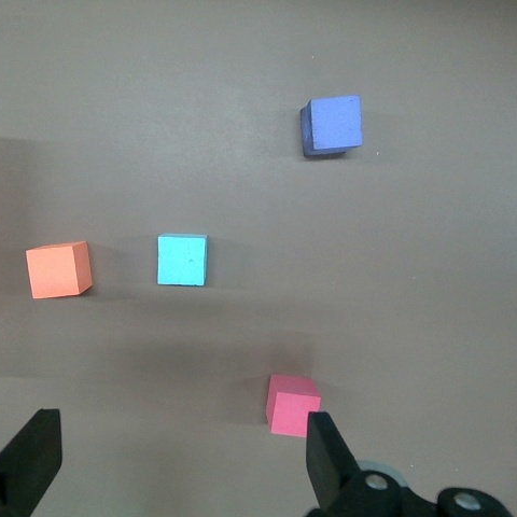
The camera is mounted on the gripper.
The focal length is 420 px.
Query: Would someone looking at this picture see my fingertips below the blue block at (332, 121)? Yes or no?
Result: Yes.
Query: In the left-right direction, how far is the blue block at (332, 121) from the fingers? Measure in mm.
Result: I'd say 152 millimetres to the right.
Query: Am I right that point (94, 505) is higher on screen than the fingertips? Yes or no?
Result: No.
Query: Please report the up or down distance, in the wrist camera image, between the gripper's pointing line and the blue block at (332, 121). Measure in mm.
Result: 201 millimetres up.
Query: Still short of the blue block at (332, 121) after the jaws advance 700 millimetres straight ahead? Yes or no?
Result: no
